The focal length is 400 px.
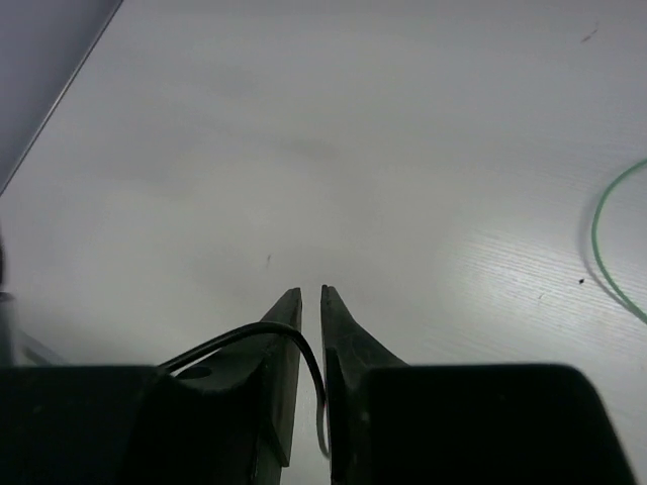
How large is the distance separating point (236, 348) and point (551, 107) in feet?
1.301

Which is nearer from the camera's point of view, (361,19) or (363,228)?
(363,228)

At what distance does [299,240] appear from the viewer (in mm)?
401

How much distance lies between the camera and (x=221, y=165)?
45.9 centimetres

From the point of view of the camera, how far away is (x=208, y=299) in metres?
0.409

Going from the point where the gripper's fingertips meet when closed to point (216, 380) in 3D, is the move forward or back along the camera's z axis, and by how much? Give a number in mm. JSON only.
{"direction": "back", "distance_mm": 82}

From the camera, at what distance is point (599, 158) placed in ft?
1.135

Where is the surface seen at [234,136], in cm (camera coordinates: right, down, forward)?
(-10.7, -12.7, 46.7)

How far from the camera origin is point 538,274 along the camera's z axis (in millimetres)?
330

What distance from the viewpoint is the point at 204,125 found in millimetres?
485

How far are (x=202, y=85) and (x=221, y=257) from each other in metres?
0.239

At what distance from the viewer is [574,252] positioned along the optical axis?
0.328 meters

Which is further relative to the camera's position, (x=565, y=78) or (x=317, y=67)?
(x=317, y=67)

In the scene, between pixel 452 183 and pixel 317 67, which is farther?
pixel 317 67

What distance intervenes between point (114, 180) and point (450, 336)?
43.4 centimetres

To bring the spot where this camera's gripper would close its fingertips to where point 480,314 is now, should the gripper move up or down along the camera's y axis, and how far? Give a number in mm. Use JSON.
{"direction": "down", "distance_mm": 39}

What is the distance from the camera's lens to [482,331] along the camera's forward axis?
0.328m

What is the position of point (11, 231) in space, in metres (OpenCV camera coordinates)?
(-0.413, -0.018, 0.519)

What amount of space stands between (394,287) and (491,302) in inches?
3.23

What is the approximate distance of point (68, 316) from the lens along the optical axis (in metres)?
0.451

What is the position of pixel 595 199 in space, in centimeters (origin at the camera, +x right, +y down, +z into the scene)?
(23.0, -3.9, 33.6)

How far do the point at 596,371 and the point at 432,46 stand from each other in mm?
349

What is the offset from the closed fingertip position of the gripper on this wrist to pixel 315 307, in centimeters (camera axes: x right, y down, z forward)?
(-0.4, 3.9, 22.6)

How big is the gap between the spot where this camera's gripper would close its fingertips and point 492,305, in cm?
23.6

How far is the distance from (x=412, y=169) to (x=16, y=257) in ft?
1.637

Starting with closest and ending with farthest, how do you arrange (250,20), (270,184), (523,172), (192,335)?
1. (523,172)
2. (192,335)
3. (270,184)
4. (250,20)

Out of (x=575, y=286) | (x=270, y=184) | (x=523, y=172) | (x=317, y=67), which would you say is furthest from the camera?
(x=317, y=67)
